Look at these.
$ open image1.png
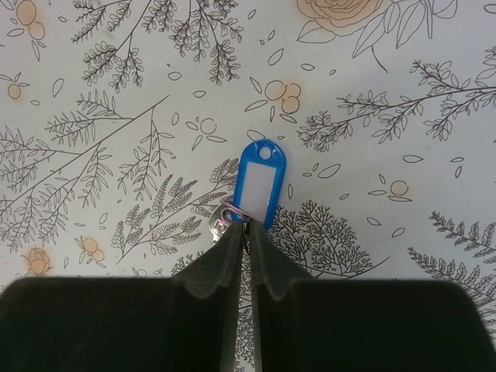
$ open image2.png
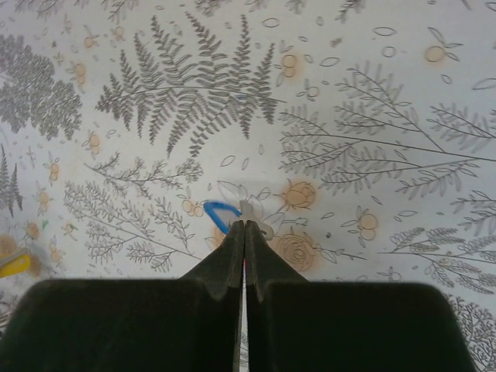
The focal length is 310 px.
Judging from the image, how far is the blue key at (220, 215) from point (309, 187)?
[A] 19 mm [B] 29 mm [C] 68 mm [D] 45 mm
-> C
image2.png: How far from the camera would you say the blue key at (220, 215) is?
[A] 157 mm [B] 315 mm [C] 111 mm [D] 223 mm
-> D
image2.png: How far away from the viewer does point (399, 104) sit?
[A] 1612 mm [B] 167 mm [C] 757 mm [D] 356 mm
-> B
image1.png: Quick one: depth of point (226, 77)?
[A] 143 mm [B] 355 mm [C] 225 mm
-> A
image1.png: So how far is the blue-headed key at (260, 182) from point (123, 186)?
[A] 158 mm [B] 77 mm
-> B
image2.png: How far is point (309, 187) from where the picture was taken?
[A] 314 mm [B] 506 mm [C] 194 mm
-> C
